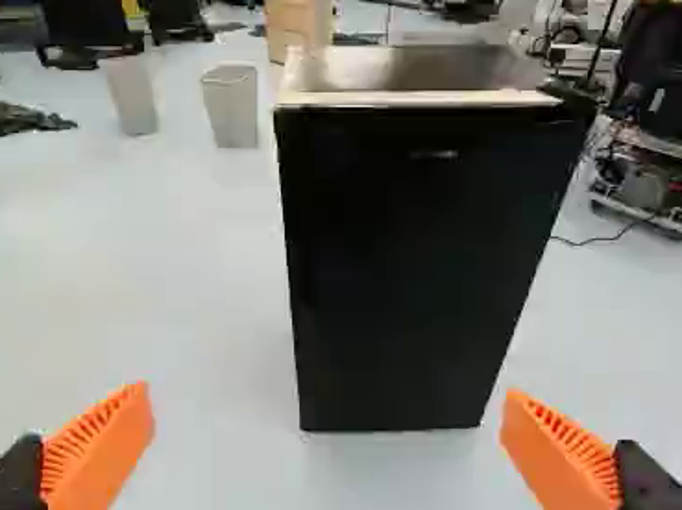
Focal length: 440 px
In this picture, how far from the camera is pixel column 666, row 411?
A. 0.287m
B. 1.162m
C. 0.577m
B
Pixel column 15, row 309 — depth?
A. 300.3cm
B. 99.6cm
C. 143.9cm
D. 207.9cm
C
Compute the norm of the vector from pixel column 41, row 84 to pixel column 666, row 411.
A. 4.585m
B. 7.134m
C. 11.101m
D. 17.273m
A
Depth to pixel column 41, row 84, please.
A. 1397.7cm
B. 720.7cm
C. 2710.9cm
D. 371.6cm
D
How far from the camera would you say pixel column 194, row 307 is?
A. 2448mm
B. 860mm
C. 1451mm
C
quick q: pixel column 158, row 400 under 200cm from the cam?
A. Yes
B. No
A
